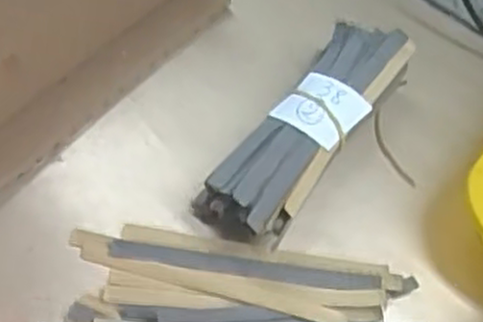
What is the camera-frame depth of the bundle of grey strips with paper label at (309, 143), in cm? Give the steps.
Opposite edges: (379, 29), (224, 237)
Physical size across the line of sight ≈ 13.9 cm
Size in pixels = sqrt((379 - 224)^2 + (237 - 29)^2) = 259 px
Focal length ≈ 750 px
Distance = focal length * physical size / size in pixels = 750 * 13.9 / 259 = 40.3 cm
